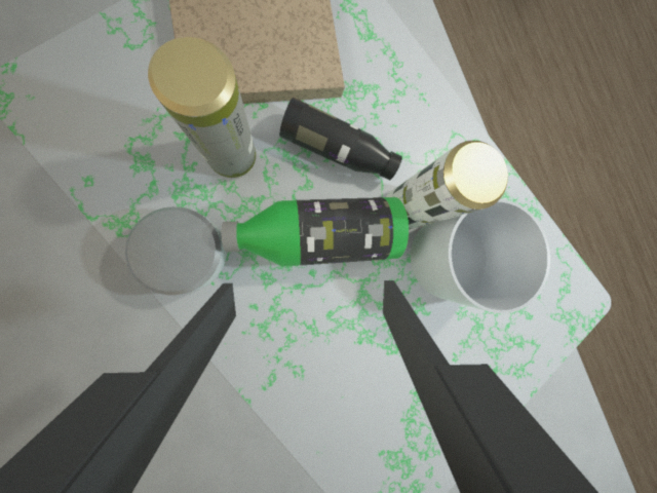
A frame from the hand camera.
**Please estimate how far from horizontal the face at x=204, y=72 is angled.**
0 degrees

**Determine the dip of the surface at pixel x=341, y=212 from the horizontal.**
27 degrees

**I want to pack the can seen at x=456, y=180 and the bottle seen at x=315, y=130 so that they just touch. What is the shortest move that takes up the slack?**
1.0 centimeters

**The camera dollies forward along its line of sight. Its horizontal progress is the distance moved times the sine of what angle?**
10 degrees

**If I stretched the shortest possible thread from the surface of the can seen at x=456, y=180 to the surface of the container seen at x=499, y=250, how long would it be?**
0.4 centimeters

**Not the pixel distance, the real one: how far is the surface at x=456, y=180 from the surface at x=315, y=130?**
15.2 centimeters

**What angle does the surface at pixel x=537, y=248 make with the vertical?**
0 degrees

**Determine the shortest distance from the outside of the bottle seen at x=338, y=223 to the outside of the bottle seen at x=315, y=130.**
2.5 centimeters

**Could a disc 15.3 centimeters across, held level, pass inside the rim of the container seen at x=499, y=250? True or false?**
false

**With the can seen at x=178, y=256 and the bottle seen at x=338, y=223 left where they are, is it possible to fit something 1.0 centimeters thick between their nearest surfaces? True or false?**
false

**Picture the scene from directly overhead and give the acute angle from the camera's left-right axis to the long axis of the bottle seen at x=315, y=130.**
22 degrees

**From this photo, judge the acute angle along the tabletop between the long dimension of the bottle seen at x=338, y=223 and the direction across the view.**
4 degrees

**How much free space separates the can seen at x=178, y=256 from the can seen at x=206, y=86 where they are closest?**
4.8 centimeters

